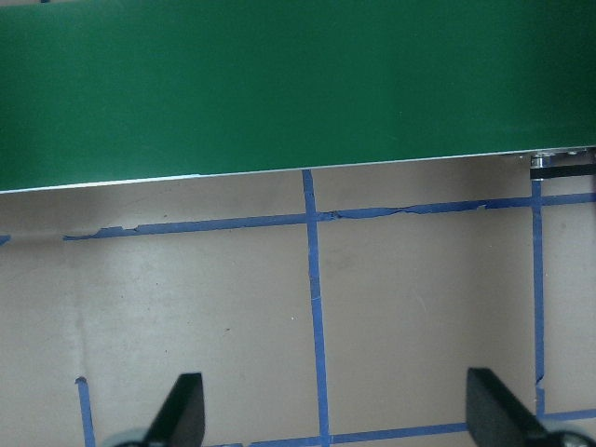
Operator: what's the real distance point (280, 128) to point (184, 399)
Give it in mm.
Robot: approx 270 mm
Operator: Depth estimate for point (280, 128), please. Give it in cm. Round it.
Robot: About 36 cm.
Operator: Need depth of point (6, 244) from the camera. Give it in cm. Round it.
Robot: Close to 43 cm.
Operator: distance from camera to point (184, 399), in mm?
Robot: The camera is 127 mm from point (184, 399).
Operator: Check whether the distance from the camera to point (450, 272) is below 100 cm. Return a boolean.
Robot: True
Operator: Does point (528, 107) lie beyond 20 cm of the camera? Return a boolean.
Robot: True
